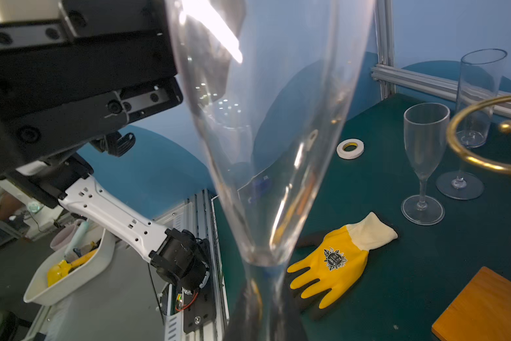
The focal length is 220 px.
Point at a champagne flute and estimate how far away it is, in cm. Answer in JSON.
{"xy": [425, 117], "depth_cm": 33.6}
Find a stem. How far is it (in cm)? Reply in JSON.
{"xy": [421, 205], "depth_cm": 43.5}
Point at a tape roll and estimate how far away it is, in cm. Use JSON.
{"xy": [353, 153], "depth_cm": 62.5}
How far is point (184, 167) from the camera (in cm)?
74.2
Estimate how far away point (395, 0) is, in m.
0.617
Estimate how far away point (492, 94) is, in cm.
32.5
